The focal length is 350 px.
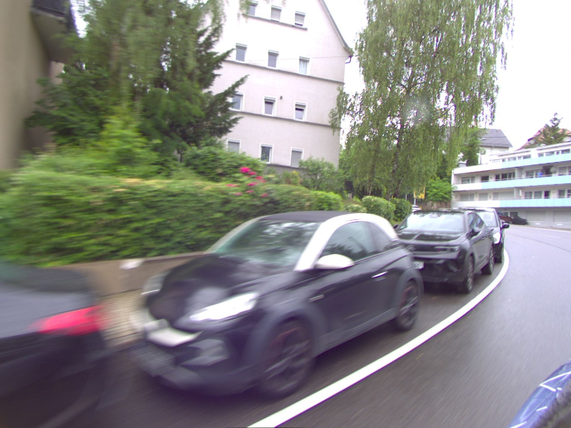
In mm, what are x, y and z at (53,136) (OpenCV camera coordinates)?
(-7230, -2337, 10644)

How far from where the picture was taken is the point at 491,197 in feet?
185

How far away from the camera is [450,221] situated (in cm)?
948

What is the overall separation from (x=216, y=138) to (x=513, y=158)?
5938 centimetres

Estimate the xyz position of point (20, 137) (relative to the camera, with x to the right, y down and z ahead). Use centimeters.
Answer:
(-895, -248, 1147)

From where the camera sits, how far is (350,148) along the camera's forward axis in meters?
18.9

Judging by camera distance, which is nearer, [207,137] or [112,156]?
[112,156]

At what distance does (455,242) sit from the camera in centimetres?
661

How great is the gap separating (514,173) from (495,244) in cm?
5290

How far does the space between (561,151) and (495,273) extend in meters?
57.4

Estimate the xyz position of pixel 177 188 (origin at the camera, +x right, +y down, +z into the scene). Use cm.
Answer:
(-191, -44, 614)

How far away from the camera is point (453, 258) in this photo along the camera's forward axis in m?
6.43

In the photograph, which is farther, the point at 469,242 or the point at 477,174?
the point at 477,174

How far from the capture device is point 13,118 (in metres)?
10.6

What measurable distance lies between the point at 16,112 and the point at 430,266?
12.6 meters

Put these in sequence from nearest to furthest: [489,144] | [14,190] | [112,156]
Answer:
[14,190], [112,156], [489,144]

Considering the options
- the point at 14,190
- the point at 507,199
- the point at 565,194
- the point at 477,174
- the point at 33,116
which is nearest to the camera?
the point at 14,190

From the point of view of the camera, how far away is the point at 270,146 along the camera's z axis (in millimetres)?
22290

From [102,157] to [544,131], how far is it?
8008cm

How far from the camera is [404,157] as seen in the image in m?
18.5

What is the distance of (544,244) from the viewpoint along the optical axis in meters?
16.5

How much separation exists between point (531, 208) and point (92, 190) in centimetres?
5887
